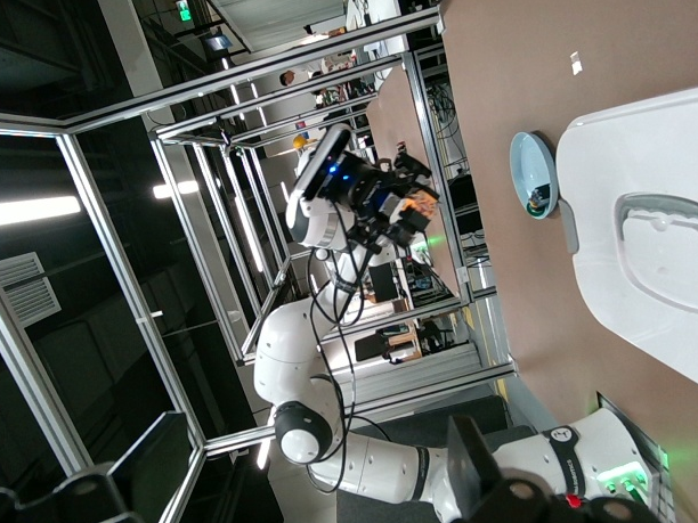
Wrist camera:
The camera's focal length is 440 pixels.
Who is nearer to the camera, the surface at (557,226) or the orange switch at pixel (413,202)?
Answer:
orange switch at pixel (413,202)
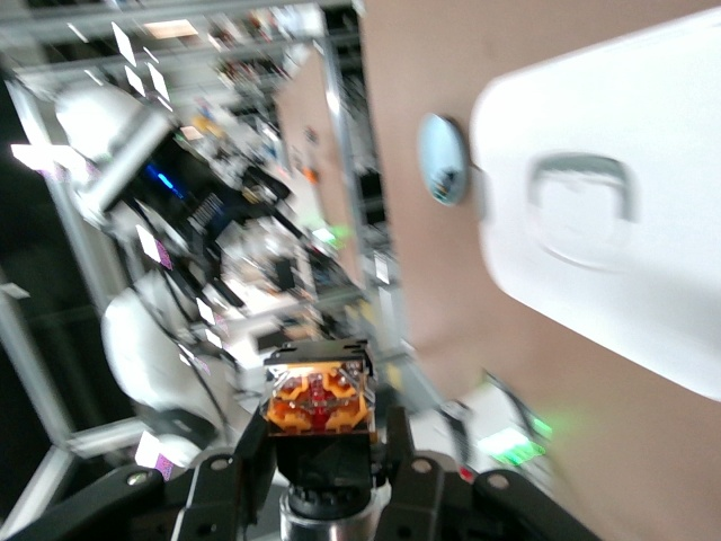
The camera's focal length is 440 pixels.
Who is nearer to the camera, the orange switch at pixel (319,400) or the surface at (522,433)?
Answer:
orange switch at pixel (319,400)
